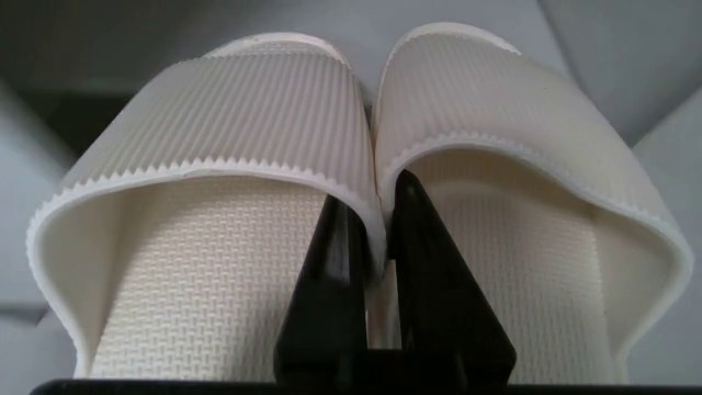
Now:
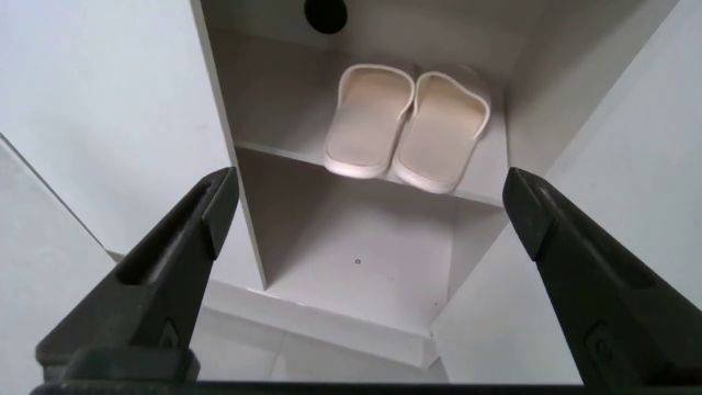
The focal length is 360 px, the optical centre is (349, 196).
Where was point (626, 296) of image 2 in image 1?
on the gripper
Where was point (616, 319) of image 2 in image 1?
on the gripper
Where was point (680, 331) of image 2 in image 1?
on the gripper
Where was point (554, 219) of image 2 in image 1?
on the gripper
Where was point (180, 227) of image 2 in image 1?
on the gripper
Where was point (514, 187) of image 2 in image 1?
on the gripper
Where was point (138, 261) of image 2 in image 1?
on the gripper
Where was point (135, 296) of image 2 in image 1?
on the gripper
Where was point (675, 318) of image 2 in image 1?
on the gripper
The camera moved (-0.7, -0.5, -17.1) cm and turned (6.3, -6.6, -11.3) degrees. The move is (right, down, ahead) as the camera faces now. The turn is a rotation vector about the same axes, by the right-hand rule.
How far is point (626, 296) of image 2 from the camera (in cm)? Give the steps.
In image 1: it moves with the camera, so can't triangulate
Estimated depth ≈ 7.1 cm
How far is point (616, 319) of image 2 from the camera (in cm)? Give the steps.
In image 1: it moves with the camera, so can't triangulate
Estimated depth ≈ 7.2 cm
